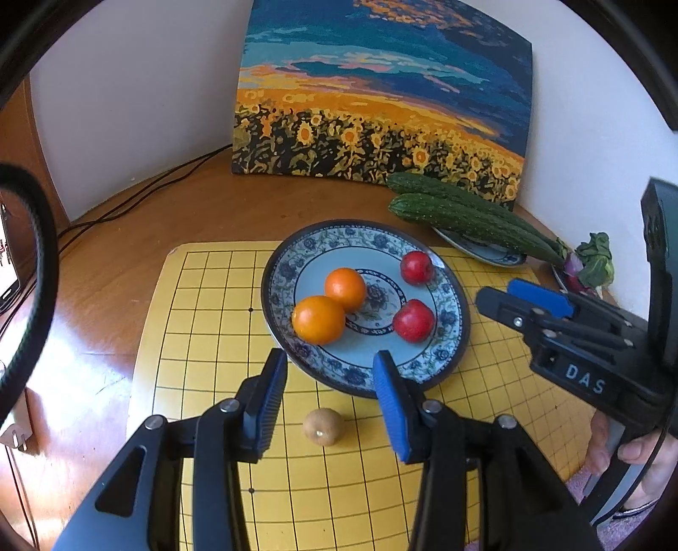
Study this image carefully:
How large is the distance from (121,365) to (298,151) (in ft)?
1.076

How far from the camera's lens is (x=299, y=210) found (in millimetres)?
293

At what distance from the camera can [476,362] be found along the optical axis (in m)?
0.192

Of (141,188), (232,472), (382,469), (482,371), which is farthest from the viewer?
(141,188)

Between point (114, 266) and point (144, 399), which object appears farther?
point (114, 266)

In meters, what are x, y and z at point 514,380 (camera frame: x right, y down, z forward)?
(0.172, 0.085, 0.183)

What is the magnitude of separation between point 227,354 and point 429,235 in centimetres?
25.6

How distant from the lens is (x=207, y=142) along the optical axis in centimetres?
34.9

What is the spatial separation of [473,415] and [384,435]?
0.077m

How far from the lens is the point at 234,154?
31.5 cm

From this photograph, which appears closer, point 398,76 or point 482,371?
point 482,371

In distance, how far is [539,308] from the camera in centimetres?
10.4

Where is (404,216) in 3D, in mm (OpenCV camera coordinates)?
(79, -75, 254)

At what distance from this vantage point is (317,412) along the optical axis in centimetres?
13.8

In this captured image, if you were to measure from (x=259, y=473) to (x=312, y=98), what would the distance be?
402 mm

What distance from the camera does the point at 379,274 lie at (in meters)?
0.232

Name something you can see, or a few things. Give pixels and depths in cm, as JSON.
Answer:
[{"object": "kiwi", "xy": [323, 426], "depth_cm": 13.1}, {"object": "yellow grid mat", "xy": [220, 305], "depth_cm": 19.5}, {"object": "blue patterned plate", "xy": [449, 356], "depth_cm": 17.6}]

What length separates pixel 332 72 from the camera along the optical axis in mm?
262
